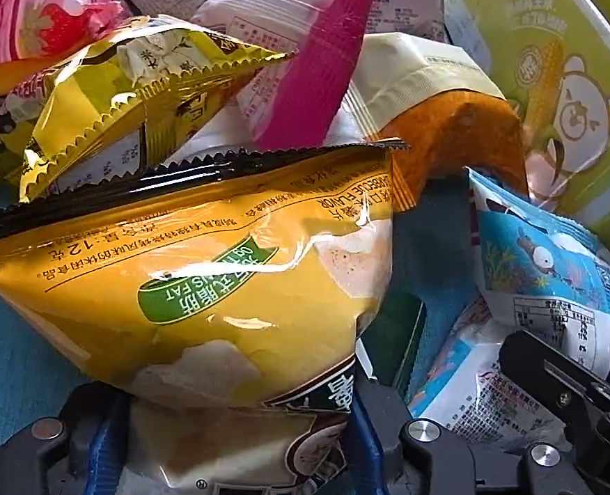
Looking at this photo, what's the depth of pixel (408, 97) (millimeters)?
169

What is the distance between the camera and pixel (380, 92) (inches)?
6.9

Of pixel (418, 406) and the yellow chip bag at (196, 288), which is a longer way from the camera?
pixel (418, 406)

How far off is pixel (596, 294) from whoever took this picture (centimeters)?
13.2

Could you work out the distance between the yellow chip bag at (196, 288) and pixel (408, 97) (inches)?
5.3

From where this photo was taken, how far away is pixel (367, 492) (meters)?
0.077

